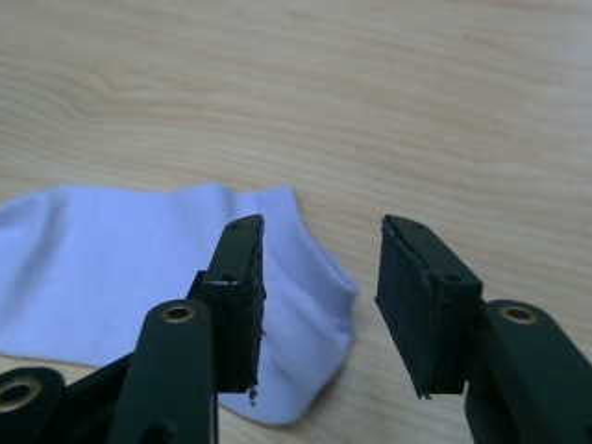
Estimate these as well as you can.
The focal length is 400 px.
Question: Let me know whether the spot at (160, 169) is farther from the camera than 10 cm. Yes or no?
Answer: Yes

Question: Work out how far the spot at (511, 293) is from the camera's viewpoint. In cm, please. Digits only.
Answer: 14.9

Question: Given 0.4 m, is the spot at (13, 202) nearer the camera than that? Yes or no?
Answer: Yes

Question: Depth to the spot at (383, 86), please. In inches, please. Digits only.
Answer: 8.7

